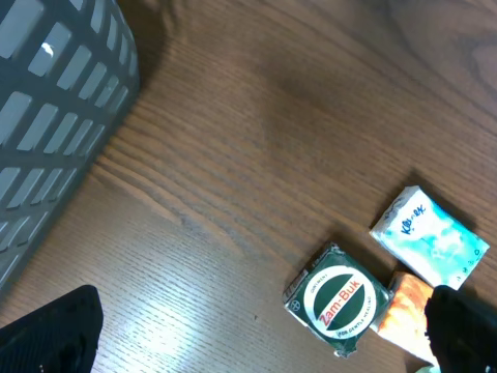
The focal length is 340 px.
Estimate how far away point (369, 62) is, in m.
0.29
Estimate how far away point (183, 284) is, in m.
0.28
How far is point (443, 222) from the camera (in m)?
0.26
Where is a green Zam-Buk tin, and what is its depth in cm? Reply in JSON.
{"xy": [335, 298], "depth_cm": 26.0}
